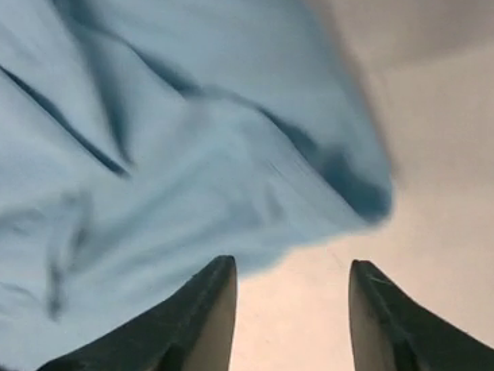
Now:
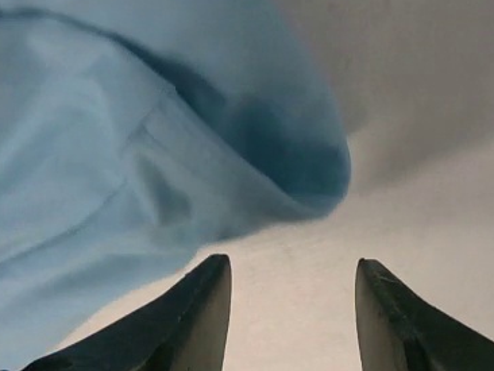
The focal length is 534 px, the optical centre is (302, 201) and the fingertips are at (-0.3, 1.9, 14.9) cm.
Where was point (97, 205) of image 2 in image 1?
[226, 215]
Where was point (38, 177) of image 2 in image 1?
[190, 193]
